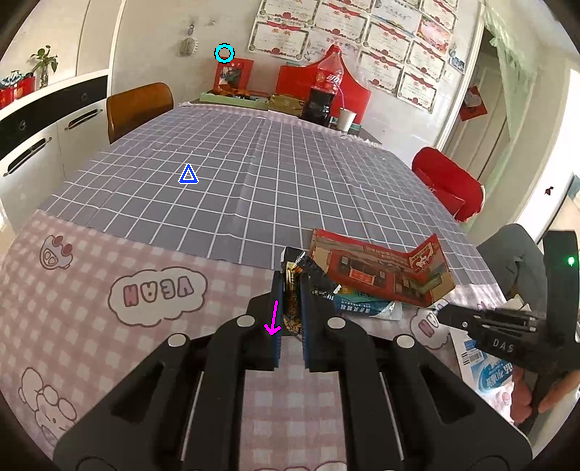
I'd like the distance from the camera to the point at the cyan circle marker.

82.8 cm.

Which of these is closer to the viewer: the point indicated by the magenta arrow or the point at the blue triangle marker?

The point indicated by the magenta arrow.

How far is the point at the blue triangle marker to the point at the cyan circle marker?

Straight line: 92.6 cm.

